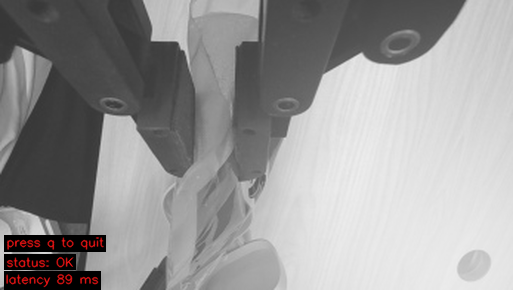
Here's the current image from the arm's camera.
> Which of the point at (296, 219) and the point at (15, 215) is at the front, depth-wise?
Between the point at (296, 219) and the point at (15, 215), the one that comes first in depth is the point at (296, 219).
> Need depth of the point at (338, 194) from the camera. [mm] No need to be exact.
The distance between the lens and the point at (338, 194) is 407 mm.
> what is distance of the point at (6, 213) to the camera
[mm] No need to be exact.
Measured from the camera, the point at (6, 213) is 893 mm away.
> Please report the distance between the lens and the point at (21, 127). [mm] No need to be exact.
The point at (21, 127) is at a depth of 385 mm.
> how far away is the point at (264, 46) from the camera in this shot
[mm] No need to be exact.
Seen from the camera, the point at (264, 46) lies at a depth of 61 mm.
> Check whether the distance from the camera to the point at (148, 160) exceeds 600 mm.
no
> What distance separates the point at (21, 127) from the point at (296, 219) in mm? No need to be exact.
The distance of the point at (21, 127) from the point at (296, 219) is about 364 mm.
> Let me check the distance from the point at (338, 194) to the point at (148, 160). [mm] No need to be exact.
The distance of the point at (338, 194) from the point at (148, 160) is about 236 mm.
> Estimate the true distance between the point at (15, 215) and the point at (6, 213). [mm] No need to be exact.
Going straight from the point at (15, 215) to the point at (6, 213) covers 25 mm.
